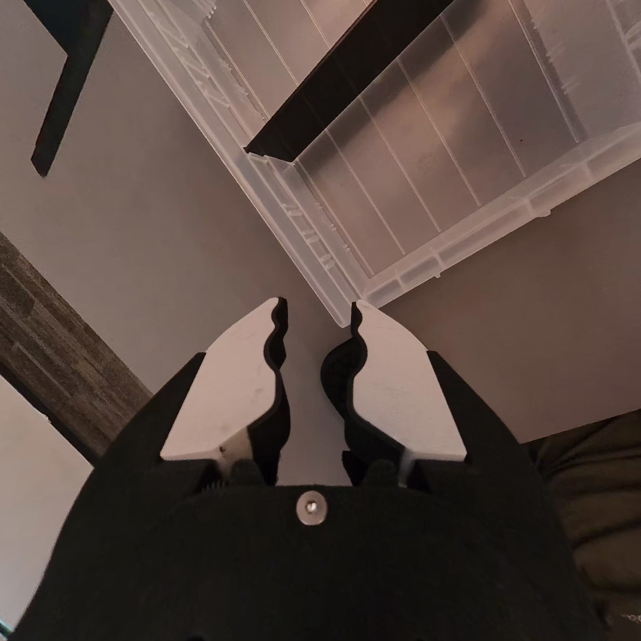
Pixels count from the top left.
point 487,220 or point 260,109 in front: point 487,220
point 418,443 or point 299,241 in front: point 418,443
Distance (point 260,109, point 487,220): 21.6 cm
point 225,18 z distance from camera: 22.4 cm
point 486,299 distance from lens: 24.8 cm
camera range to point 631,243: 20.6 cm
